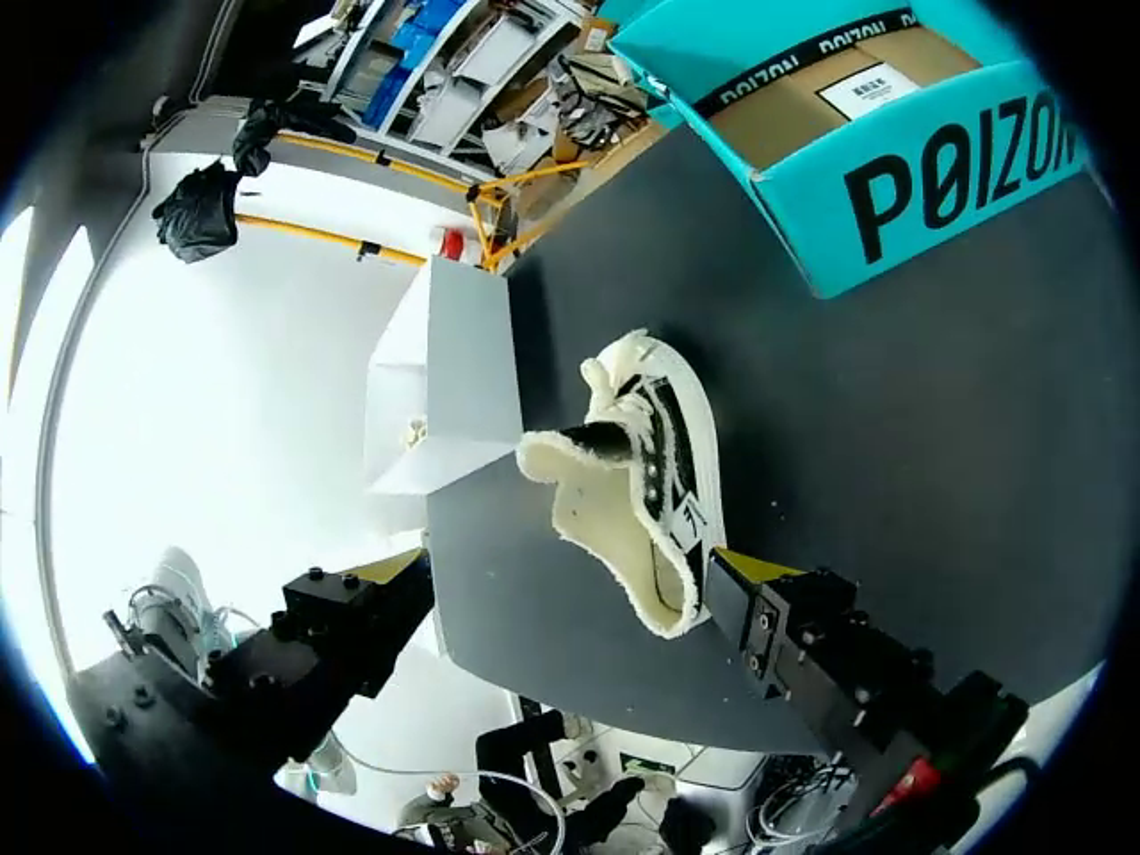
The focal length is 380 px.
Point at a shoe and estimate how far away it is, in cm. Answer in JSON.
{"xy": [635, 472], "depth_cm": 23.8}
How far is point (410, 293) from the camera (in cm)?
57.5
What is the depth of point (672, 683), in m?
0.29
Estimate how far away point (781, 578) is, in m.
0.08
